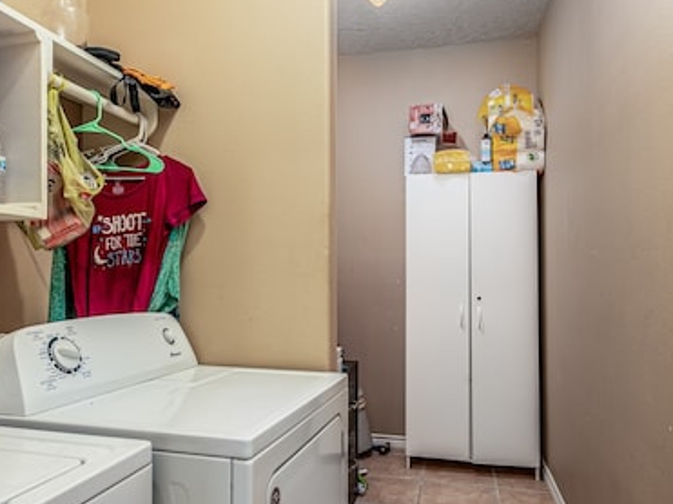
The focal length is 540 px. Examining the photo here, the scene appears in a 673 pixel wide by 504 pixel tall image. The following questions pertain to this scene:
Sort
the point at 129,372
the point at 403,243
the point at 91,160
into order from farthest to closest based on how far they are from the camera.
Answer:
the point at 403,243, the point at 91,160, the point at 129,372

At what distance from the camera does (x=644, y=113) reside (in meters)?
1.56

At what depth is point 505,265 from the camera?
3305mm

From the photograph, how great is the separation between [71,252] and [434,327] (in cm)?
235

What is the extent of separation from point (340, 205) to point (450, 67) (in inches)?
47.5

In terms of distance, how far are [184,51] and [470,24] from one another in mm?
2284

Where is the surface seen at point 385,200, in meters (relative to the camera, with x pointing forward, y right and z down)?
(3.82, 0.34, -0.36)

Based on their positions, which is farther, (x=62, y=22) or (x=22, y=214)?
(x=62, y=22)

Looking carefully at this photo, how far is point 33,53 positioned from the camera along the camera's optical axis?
3.99 ft

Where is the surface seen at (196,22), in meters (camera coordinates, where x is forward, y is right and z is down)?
(1.74, -0.45, -0.73)

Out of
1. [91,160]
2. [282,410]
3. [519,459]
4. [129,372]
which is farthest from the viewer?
[519,459]

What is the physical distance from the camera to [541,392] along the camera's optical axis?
3.30m

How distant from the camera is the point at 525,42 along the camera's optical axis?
3637mm

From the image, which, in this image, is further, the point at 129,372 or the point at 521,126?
the point at 521,126

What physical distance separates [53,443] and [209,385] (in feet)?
1.59

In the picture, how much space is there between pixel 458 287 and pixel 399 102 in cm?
139

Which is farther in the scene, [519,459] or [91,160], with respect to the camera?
[519,459]

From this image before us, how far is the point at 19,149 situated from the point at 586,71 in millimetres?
2102

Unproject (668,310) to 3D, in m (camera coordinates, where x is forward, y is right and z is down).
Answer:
(1.38, 0.85, 0.15)

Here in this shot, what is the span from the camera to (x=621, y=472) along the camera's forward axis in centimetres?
176

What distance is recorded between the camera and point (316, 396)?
127 centimetres

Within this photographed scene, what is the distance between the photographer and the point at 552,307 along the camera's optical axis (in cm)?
303

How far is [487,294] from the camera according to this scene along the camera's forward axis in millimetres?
3320
